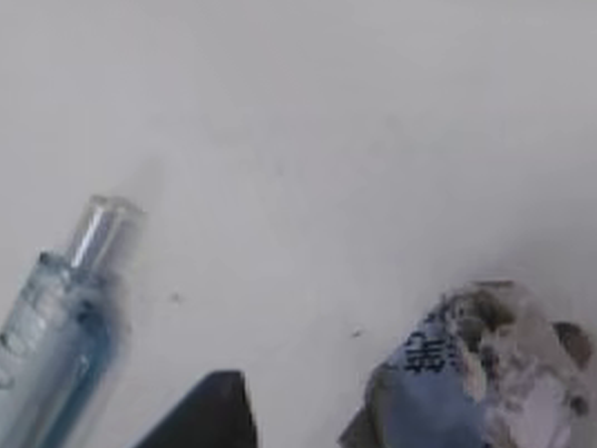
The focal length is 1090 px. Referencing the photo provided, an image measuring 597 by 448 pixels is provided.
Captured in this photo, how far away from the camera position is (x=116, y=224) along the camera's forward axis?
0.585 ft

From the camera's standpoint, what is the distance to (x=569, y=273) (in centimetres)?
16.6

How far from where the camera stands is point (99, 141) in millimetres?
181

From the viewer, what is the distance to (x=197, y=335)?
176mm

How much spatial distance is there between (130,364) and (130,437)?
1.1 centimetres

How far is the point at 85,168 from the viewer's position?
18.1 cm

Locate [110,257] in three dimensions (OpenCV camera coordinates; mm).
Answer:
(-29, 5, 179)

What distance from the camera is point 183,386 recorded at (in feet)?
0.579

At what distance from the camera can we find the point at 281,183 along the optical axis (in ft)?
0.575

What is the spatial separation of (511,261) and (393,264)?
18 mm

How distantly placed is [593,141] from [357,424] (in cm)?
5.6

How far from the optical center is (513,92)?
0.169 meters

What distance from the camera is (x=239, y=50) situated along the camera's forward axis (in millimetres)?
177

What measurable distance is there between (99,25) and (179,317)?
4.9 cm

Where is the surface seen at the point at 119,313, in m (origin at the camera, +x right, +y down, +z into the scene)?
(-0.027, 0.014, 0.179)

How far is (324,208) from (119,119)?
1.41 inches

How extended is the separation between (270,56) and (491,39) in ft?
0.116

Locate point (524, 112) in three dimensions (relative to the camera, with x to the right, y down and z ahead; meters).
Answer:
(0.035, -0.017, 0.169)
